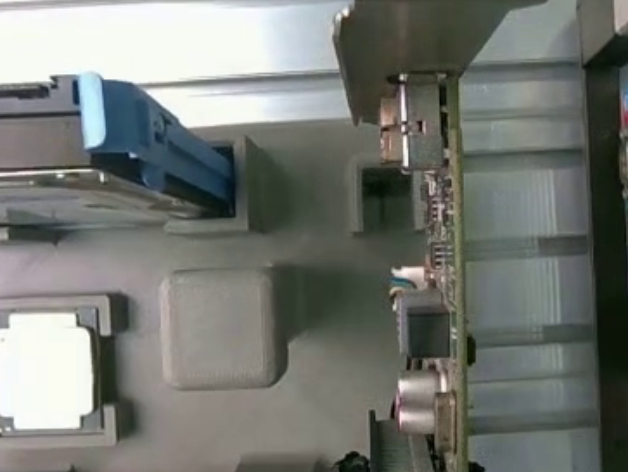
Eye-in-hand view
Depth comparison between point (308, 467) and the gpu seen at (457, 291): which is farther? Farther: point (308, 467)
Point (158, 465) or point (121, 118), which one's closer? The closer one is point (121, 118).
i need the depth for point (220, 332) Estimated at 16.4 centimetres.
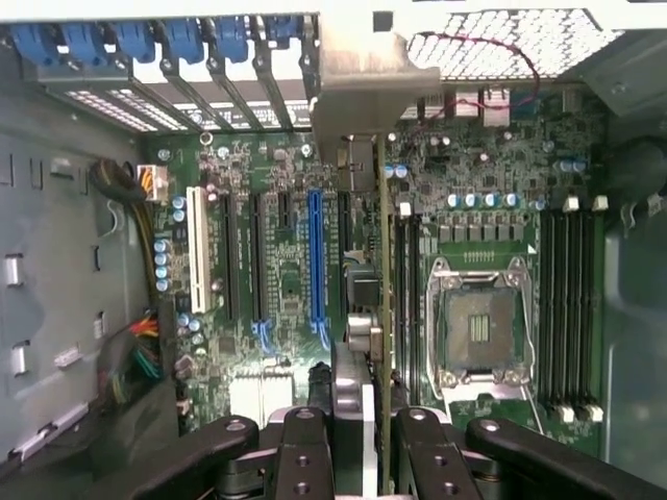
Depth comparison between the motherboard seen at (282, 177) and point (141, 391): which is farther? Farther: the motherboard seen at (282, 177)
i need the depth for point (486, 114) Estimated at 25.7 centimetres.
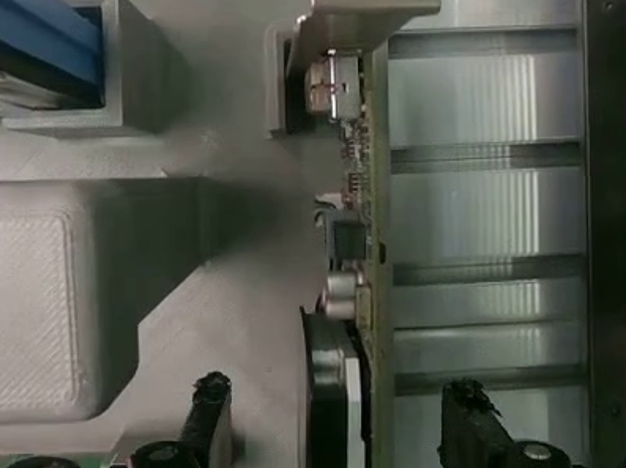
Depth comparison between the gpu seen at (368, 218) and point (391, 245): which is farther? Farther: point (391, 245)
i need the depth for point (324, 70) Estimated at 13.6 centimetres.
